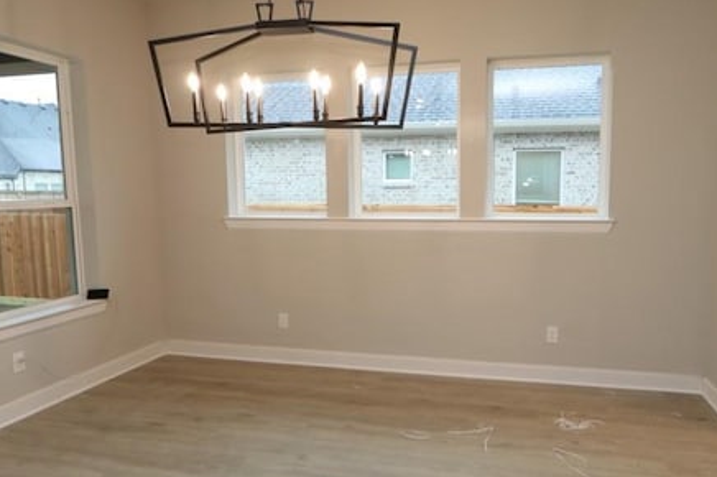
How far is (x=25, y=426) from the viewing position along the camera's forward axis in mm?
3246

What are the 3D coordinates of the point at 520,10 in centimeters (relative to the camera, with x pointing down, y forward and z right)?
(-155, 331, 111)

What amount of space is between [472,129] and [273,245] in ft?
5.94

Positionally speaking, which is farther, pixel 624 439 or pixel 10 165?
pixel 10 165

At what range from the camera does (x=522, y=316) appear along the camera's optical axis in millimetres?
3501

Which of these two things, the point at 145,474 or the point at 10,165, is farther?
the point at 10,165

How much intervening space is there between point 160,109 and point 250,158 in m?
0.84

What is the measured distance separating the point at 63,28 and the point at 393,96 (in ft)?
7.39

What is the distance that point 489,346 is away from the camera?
361 cm

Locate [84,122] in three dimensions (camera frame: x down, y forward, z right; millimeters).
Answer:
(-820, 3831, -1908)

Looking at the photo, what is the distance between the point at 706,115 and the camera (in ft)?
9.78

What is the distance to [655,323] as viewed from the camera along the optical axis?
3.21m

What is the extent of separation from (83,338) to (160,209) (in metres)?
1.17

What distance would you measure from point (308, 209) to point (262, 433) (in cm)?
175

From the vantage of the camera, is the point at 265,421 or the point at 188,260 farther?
the point at 188,260

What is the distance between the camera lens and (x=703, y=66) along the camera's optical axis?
296 centimetres

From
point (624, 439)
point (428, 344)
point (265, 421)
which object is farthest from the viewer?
point (428, 344)

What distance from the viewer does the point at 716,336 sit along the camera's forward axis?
2.98 metres

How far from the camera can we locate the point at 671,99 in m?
3.04

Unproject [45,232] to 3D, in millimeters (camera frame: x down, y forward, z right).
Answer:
(-38, 3728, -2108)

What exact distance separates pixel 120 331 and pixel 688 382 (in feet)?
13.7

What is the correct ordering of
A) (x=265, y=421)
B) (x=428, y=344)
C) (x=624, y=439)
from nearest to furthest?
(x=624, y=439), (x=265, y=421), (x=428, y=344)

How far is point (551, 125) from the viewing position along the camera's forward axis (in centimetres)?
341
